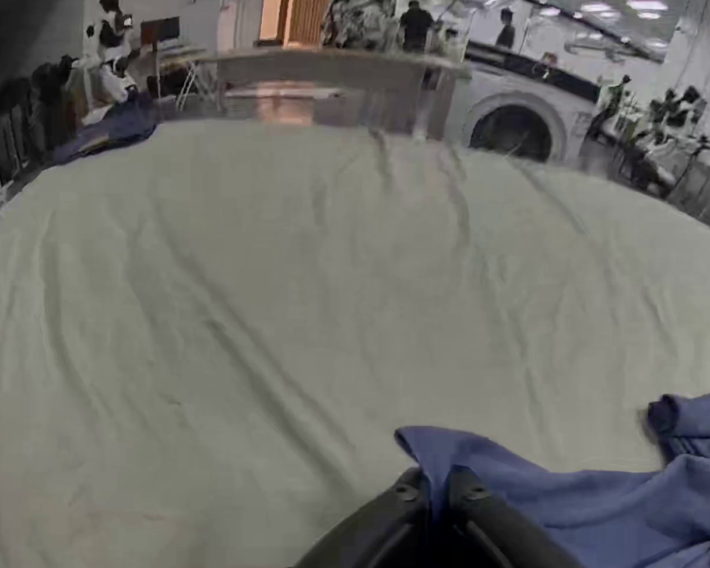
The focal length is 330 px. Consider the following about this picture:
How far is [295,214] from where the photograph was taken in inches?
15.58

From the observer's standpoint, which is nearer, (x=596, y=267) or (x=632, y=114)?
(x=596, y=267)

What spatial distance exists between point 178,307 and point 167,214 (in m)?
0.17

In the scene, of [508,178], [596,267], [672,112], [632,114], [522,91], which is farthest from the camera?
[632,114]

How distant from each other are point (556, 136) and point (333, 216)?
1.21 meters

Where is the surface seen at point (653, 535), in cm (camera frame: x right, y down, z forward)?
(16.3, 14.4, 9.5)

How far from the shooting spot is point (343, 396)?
221mm

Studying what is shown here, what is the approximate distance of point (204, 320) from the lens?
10.37 inches

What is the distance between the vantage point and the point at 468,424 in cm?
20.7

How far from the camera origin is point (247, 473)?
17.8 centimetres

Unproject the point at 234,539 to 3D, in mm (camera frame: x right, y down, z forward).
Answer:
(-79, 140, 148)

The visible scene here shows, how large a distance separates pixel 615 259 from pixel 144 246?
62.2cm

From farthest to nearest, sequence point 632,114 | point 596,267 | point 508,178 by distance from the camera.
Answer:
point 632,114 → point 508,178 → point 596,267

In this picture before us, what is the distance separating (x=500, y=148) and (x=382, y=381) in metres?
1.30

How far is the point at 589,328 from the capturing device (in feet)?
0.92

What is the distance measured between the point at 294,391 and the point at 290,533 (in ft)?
0.31

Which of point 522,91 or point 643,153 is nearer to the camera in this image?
point 522,91

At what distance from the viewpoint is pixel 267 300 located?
285 mm

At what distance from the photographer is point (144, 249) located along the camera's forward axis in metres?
0.33

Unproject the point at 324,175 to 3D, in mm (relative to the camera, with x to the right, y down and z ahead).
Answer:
(-50, -163, 491)

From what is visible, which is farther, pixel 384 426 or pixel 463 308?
pixel 463 308

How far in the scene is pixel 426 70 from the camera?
3.017 feet

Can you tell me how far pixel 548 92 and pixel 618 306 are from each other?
3.627 ft
